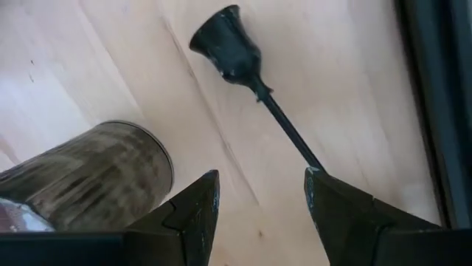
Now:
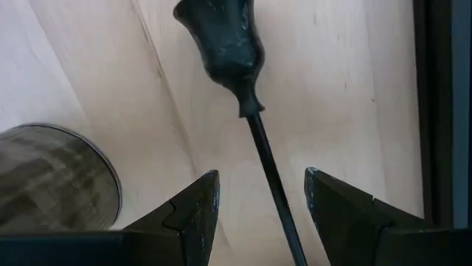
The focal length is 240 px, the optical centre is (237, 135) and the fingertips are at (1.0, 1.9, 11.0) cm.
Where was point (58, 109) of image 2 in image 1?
[122, 108]
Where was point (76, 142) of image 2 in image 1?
[138, 131]
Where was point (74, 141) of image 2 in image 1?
[137, 130]
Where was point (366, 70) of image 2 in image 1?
[354, 50]
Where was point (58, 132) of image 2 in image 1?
[126, 125]
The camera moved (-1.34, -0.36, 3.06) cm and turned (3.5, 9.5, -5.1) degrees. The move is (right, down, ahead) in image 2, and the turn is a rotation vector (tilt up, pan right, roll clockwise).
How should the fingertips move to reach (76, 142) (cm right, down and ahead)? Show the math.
Match in image 1: (138, 131)
Lens distortion: small
With the camera's turn undone = (138, 131) rotated by (-3.5, -9.5, 5.1) degrees = (88, 135)
Parallax in x = 88 - 76 = 12 px
Pixels from centre = 88 - 237 = -149 px
Depth = (focal length · move right - pixels from centre · move ahead) / parallax = (240 · (-1.34) - (-149) · 3.06) / 12 = (-321.6 - (-455.94)) / 12 = 134.34 / 12 = 11.2 cm
Right of the camera = (x - centre x) · depth / focal length = (76 - 237) · 11.2 / 240 = -7.5 cm
Down from the camera = (y - centre y) · depth / focal length = (142 - 135) · 11.2 / 240 = 0.3 cm
From the fingertips = (right, down, depth) - fingertips = (-7.5, 0.3, 11.2) - (1.0, 1.9, 11.0) = (-8.5, -1.6, 0.2) cm
Is that point where the fingertips would close? no
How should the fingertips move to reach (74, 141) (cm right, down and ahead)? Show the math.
Match in image 1: (137, 130)
Lens distortion: small
With the camera's turn undone = (137, 130) rotated by (-3.5, -9.5, 5.1) degrees = (87, 133)
Parallax in x = 87 - 74 = 13 px
Pixels from centre = 87 - 237 = -150 px
Depth = (focal length · move right - pixels from centre · move ahead) / parallax = (240 · (-1.34) - (-150) · 3.06) / 13 = (-321.6 - (-459)) / 13 = 137.4 / 13 = 10.6 cm
Right of the camera = (x - centre x) · depth / focal length = (74 - 237) · 10.6 / 240 = -7.2 cm
Down from the camera = (y - centre y) · depth / focal length = (141 - 135) · 10.6 / 240 = 0.3 cm
From the fingertips = (right, down, depth) - fingertips = (-7.2, 0.3, 10.6) - (1.0, 1.9, 11.0) = (-8.2, -1.6, -0.4) cm
Is that point where the fingertips would close? no
